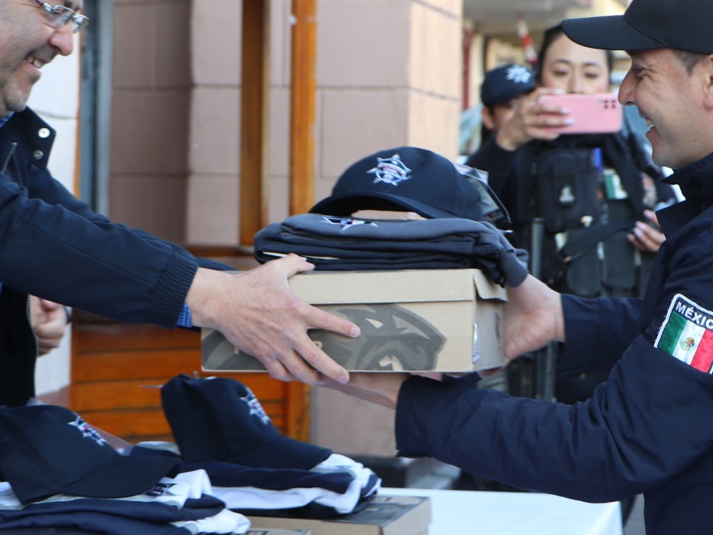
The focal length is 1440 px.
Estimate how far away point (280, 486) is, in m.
2.443
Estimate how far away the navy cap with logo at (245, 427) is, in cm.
262.3
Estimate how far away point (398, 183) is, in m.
2.424
